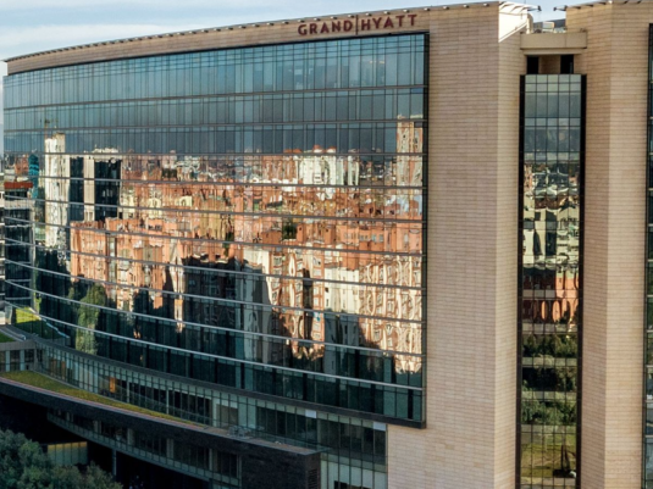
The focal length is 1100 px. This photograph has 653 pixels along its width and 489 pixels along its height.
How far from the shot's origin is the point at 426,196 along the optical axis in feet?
230

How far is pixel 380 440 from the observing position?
73.4 metres

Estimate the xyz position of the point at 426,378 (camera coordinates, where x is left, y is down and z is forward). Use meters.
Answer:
(-6.43, 8.63, 71.04)

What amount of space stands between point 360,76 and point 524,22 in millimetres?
11014

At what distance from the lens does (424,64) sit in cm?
6897

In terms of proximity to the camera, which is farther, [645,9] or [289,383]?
[289,383]

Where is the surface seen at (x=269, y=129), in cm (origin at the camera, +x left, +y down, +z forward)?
(406, -813, 7797)

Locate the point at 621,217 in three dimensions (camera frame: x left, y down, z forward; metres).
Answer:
(-17.94, -1.63, 67.52)

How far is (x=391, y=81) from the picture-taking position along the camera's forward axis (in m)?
70.7

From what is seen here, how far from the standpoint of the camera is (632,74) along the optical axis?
66.5m

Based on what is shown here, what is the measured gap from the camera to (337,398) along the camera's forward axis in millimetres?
75370

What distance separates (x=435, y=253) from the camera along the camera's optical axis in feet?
230

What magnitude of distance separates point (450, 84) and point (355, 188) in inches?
385

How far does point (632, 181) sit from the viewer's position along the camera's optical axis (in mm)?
67347

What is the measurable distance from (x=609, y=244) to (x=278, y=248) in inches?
914

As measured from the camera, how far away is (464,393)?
6955cm

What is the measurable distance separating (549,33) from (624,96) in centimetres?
601

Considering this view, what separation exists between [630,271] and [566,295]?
426 centimetres

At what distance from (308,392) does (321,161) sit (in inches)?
634

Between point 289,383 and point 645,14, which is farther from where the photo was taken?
point 289,383
